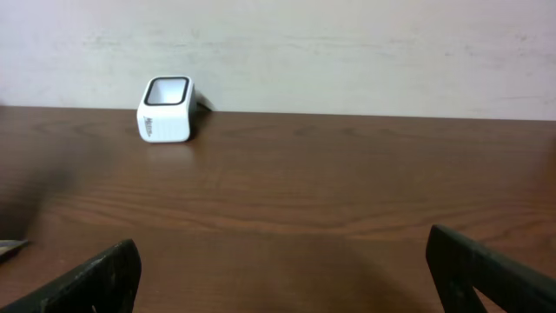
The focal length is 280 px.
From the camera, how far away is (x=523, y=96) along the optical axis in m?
0.54

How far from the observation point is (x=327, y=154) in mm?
466

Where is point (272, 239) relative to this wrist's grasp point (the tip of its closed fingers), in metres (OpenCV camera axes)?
(-0.003, 0.058, 0.218)

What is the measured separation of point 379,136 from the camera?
1.693 feet

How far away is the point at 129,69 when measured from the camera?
588 millimetres

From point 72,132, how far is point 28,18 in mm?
248

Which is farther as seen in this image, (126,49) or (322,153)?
(126,49)

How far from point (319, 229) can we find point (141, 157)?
1.025 ft

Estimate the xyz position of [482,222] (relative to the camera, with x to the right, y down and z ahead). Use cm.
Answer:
(24.7, 7.9, 33.2)

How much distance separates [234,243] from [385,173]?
0.804 feet

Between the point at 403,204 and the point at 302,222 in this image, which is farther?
the point at 403,204

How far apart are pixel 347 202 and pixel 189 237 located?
19.7 cm

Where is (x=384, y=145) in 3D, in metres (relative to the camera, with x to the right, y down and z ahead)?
(0.189, -0.017, 0.488)

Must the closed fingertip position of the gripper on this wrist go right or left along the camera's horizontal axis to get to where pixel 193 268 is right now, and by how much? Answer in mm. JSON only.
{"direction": "left", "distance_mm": 82}

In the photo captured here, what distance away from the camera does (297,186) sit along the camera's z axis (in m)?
0.39

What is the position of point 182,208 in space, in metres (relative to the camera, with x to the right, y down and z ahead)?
(-0.118, 0.067, 0.356)

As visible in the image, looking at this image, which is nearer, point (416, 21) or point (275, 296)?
point (275, 296)

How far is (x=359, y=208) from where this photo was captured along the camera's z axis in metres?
0.35

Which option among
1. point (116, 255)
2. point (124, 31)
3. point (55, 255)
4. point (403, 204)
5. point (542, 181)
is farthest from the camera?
point (124, 31)

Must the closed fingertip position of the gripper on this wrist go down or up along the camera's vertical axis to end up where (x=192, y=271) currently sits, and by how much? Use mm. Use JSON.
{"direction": "down", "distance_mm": 80}

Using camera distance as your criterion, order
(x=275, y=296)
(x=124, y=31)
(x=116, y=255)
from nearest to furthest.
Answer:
1. (x=116, y=255)
2. (x=275, y=296)
3. (x=124, y=31)

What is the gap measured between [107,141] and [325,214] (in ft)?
1.36

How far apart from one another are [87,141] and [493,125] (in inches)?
30.53

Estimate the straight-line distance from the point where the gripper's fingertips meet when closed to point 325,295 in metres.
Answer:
0.19

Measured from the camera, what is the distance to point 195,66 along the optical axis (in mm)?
572

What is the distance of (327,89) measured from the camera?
0.57 m

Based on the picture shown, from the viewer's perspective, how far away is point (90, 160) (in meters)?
0.45
